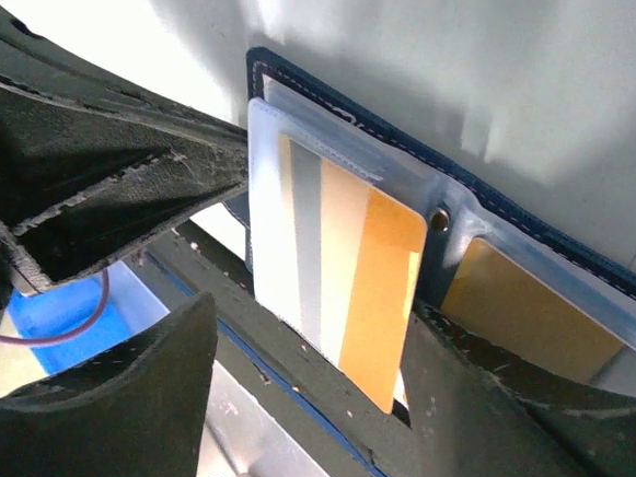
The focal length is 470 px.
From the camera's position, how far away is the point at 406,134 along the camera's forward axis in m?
0.12

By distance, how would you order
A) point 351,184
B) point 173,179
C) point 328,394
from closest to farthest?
point 351,184 < point 173,179 < point 328,394

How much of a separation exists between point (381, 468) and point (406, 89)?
188mm

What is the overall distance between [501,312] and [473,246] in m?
0.02

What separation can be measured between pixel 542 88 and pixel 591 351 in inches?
2.21

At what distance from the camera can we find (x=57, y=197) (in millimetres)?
138

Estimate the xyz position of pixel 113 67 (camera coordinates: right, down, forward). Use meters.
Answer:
(-0.105, -0.088, 0.239)

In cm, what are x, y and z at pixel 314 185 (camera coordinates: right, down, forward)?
(-0.1, -1.5, 13.2)

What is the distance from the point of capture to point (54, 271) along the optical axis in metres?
0.14

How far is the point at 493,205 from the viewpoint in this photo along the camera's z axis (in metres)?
0.11

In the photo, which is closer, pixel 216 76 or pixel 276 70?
pixel 276 70

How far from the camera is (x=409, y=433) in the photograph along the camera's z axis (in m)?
0.19

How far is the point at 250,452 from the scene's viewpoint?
44.4cm

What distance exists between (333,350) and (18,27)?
0.14 metres

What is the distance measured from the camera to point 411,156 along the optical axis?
11.5 cm

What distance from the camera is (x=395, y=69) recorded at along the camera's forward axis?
11.1 centimetres

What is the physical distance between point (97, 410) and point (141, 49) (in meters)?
0.18

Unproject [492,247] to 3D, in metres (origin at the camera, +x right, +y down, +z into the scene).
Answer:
(0.039, 0.002, 0.107)

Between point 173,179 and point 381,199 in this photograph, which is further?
point 173,179

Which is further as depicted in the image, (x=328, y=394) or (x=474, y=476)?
(x=328, y=394)

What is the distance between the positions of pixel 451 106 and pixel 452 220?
2.6cm

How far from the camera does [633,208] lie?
87mm

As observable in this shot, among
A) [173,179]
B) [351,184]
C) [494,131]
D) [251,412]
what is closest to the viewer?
[494,131]
